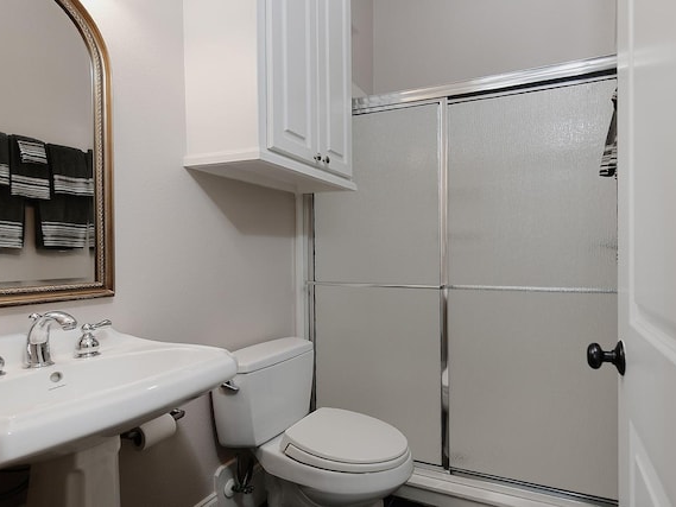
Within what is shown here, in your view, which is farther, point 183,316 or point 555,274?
point 555,274

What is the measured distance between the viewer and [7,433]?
1.99 ft

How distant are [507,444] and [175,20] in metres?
2.06

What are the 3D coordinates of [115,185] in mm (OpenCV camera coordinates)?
(-634, -194, 1246)

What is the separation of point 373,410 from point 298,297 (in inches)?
26.0

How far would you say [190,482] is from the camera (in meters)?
1.51

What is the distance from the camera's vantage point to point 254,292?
1.84 m

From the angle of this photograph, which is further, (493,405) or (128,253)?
(493,405)

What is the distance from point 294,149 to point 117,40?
59cm

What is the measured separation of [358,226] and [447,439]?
3.50 feet

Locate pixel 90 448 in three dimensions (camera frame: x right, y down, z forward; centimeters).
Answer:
(-51, 40, 90)

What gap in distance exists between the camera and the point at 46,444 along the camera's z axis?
2.11 ft

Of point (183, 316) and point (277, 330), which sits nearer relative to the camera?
point (183, 316)

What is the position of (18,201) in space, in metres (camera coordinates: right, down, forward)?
(-0.76, -0.12, 1.04)

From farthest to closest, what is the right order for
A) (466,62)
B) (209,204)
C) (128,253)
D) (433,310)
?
1. (466,62)
2. (433,310)
3. (209,204)
4. (128,253)

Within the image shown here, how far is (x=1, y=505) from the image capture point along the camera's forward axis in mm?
1005

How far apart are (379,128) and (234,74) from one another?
89 centimetres

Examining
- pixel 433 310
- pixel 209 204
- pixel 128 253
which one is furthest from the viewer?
pixel 433 310

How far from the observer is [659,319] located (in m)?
0.54

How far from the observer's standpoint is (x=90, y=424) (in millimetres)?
693

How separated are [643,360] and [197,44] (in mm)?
1489

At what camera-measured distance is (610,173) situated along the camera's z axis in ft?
3.74

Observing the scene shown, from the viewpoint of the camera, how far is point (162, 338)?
54.4 inches
